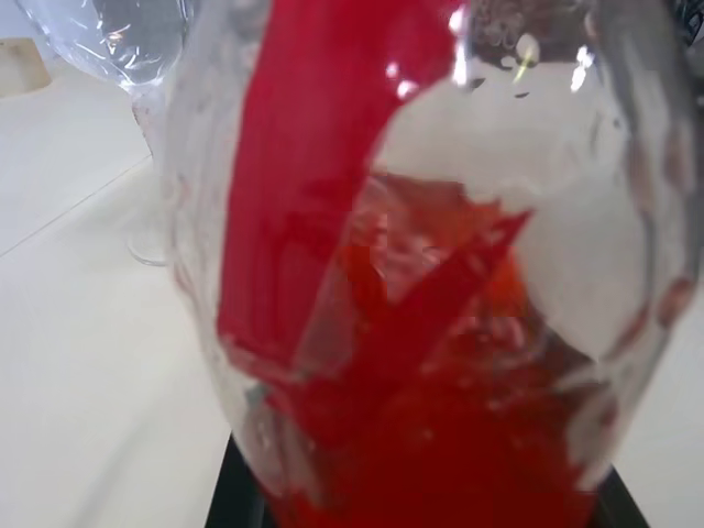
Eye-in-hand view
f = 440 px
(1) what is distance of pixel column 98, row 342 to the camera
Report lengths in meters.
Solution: 0.198 meters.
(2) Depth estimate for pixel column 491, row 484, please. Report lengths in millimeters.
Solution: 66 millimeters.
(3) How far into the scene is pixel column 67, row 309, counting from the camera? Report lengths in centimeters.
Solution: 21.8 centimeters.
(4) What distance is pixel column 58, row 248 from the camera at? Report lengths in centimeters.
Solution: 26.7 centimeters.
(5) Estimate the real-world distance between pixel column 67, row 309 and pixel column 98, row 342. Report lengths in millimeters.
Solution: 37 millimeters.
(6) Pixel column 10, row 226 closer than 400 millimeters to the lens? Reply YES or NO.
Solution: YES.
